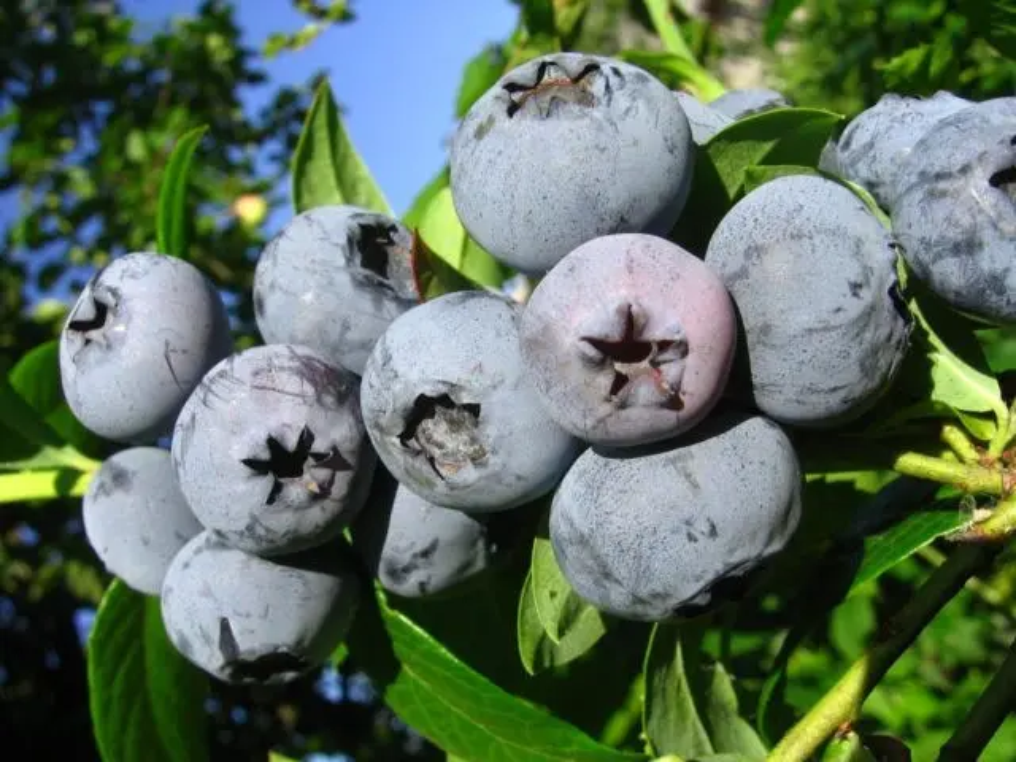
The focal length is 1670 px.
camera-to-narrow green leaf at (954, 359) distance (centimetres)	11.7
